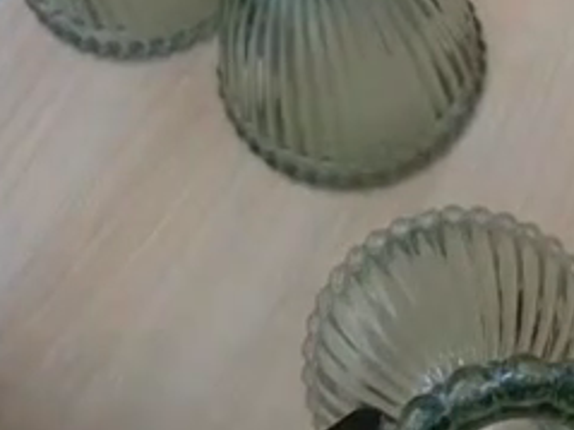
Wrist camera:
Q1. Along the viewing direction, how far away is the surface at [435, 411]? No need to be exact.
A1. I'd estimate 3 in.

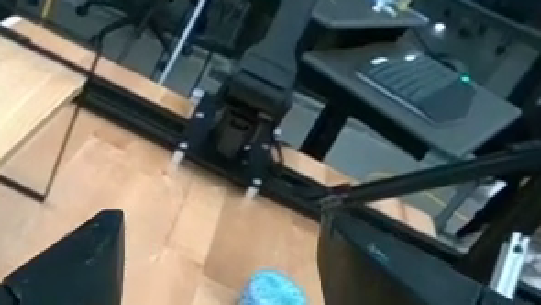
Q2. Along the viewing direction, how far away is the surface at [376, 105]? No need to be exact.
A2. I'd estimate 46 in.

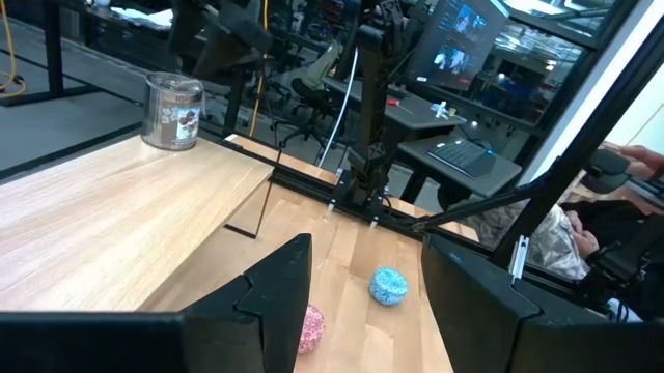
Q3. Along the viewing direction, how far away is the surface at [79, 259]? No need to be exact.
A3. I'd estimate 11 in.

